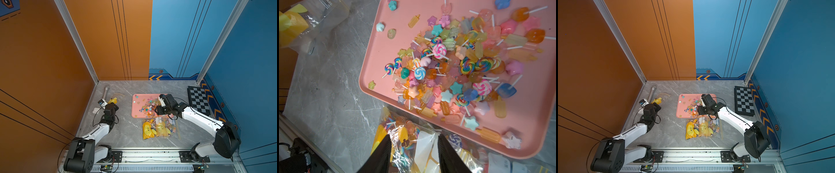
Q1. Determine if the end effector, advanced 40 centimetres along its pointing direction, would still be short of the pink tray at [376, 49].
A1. Nope

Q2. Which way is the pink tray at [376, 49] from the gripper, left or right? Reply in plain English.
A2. The answer is left.

